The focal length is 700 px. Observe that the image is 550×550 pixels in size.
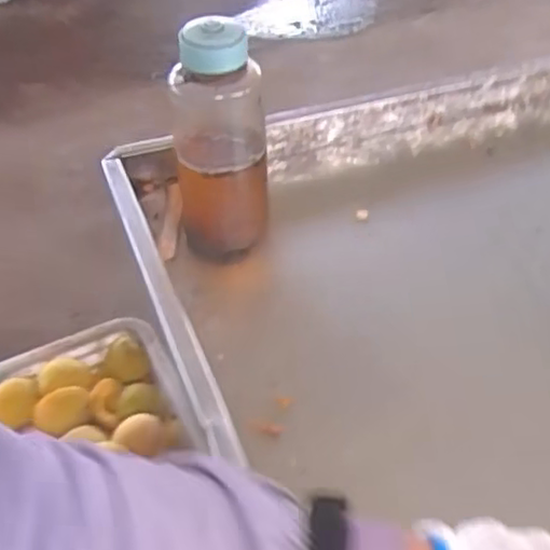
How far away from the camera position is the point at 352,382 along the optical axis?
0.642 m

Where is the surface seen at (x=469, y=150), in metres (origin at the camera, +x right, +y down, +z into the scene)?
(0.256, -0.164, 0.917)

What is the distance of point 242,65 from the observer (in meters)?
0.637

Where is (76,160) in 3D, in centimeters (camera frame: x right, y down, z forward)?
(-46.8, -27.0, 163.1)

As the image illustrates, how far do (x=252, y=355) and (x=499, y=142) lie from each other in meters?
0.470

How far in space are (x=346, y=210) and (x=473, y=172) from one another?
0.184 metres

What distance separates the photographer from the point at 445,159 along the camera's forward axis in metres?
0.914

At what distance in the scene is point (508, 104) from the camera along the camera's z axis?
3.196 feet

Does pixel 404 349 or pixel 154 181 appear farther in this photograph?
pixel 154 181

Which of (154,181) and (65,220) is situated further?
(65,220)

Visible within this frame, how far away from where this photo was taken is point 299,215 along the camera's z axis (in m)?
0.809

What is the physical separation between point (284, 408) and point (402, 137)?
1.575 ft

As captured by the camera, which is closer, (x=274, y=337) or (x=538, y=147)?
(x=274, y=337)

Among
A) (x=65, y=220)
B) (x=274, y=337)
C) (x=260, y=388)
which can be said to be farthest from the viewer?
(x=65, y=220)

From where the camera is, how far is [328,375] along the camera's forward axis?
25.49 inches

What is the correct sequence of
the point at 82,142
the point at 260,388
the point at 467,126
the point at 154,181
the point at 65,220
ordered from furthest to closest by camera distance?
the point at 82,142
the point at 65,220
the point at 467,126
the point at 154,181
the point at 260,388

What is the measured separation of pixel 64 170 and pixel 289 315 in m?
1.077

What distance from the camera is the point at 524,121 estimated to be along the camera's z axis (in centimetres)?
97.7

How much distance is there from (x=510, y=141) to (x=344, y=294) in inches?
14.39

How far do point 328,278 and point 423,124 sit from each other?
1.082ft

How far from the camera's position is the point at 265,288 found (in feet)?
2.403

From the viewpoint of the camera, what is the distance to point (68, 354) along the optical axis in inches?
33.21

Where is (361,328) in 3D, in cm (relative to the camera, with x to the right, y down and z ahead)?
(8.4, 5.1, 69.3)
